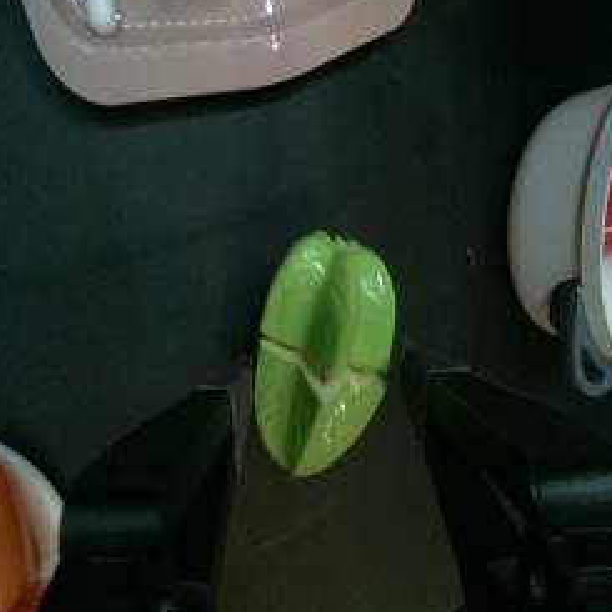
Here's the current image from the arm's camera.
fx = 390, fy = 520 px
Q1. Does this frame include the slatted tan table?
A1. No.

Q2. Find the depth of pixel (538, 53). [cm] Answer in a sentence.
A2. Looking through the camera, pixel (538, 53) is about 21.5cm away.

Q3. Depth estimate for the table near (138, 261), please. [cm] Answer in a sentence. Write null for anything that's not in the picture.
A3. The table near (138, 261) has a depth from the camera of 14.4cm.

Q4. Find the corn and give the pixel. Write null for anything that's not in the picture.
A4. null

